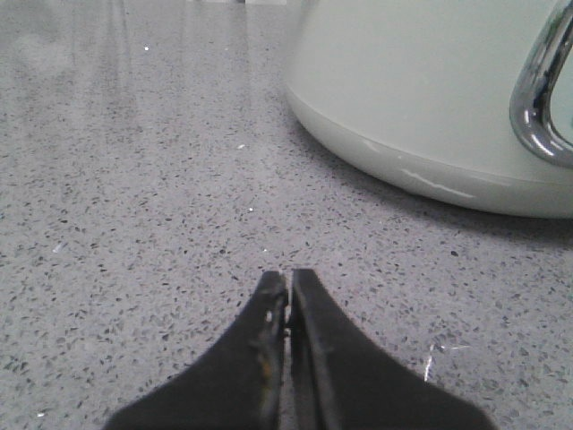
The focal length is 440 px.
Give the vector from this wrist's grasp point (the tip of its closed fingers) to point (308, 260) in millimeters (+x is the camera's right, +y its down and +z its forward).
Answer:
(10, -5, 80)

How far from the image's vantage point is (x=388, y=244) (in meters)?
0.21

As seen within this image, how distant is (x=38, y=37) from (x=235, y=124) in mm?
262

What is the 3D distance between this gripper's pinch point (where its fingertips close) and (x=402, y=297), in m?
0.08

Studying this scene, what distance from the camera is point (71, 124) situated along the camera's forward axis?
0.937 ft

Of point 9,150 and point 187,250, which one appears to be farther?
point 9,150

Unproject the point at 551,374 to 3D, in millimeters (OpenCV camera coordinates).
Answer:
(93, 62, 156)

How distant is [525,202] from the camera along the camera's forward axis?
7.66 inches

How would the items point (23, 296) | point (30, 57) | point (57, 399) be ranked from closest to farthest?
point (57, 399)
point (23, 296)
point (30, 57)

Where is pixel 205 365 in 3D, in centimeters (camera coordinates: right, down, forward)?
(-1.3, 2.6, 6.9)

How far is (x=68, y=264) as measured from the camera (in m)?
0.19

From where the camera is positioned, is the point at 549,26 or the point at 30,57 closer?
the point at 549,26

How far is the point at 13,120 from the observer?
28.6 cm

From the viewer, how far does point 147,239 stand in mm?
201

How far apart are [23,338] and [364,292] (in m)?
0.13

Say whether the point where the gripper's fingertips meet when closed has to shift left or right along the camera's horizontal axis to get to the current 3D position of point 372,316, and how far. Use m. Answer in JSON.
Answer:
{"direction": "right", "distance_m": 0.033}

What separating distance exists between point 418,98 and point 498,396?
112 millimetres

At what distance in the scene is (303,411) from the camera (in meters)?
0.09

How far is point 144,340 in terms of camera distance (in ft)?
0.52

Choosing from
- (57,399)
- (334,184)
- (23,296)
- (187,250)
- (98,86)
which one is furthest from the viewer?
(98,86)

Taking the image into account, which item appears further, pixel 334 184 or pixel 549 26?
pixel 334 184

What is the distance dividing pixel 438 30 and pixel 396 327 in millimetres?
112

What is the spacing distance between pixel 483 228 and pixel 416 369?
0.10 metres

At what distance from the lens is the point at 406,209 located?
0.762 feet

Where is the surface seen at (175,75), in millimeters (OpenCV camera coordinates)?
(-93, -101, 370)

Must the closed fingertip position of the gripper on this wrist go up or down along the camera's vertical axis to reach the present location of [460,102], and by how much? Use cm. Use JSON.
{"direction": "up", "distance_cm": 7.0}

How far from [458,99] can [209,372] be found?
5.76 inches
